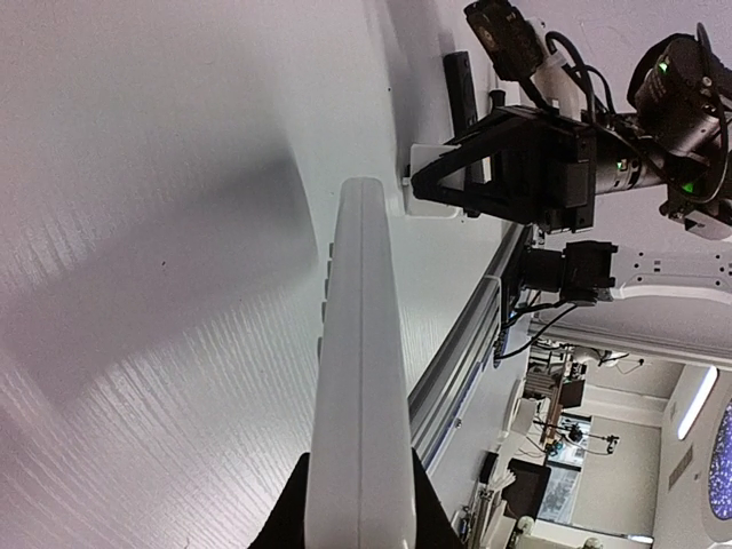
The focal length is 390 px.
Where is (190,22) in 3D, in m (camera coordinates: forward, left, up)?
(0.106, 0.056, 0.083)

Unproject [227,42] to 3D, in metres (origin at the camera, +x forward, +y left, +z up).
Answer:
(0.120, 0.047, 0.081)

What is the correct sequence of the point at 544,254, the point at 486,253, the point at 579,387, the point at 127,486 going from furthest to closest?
the point at 579,387 → the point at 544,254 → the point at 486,253 → the point at 127,486

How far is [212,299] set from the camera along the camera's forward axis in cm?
13.4

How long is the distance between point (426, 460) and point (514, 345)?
0.382m

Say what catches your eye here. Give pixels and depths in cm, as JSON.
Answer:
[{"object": "remote", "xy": [360, 378], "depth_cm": 6.7}]

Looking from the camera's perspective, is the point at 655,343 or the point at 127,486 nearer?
the point at 127,486

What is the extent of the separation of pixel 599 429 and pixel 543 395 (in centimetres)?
330.1

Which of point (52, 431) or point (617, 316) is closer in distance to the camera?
point (52, 431)

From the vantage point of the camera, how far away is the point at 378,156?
0.704 feet

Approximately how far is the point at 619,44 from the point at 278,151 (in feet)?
2.015

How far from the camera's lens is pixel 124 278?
10.4 centimetres

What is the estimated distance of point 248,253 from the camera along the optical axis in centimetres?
14.6

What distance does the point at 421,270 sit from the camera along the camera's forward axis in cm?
28.4

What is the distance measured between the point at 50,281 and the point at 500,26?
0.777 feet

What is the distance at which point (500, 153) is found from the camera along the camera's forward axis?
0.758 ft

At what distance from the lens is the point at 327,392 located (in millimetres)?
64

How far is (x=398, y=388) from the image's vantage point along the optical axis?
6.6cm
